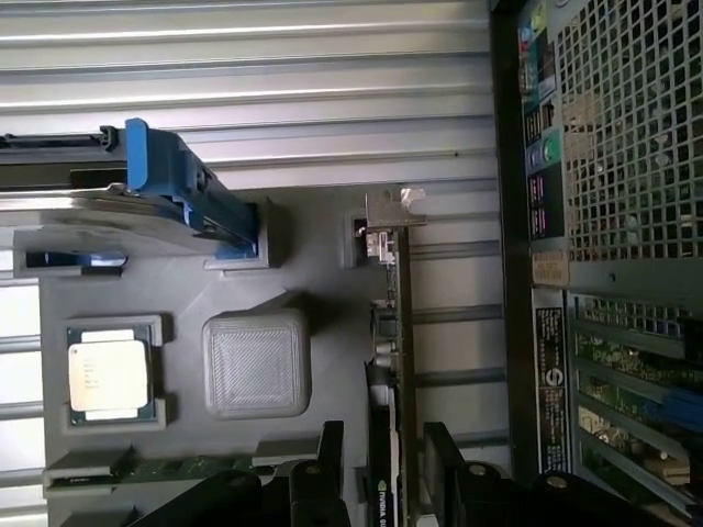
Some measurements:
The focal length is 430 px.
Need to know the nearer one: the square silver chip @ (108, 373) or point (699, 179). point (699, 179)
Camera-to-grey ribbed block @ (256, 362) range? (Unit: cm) 11.4
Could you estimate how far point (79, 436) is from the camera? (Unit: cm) 24.0
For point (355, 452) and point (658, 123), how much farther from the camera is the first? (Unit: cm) 10.7
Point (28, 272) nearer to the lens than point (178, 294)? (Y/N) Y.
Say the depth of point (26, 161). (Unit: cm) 10.3
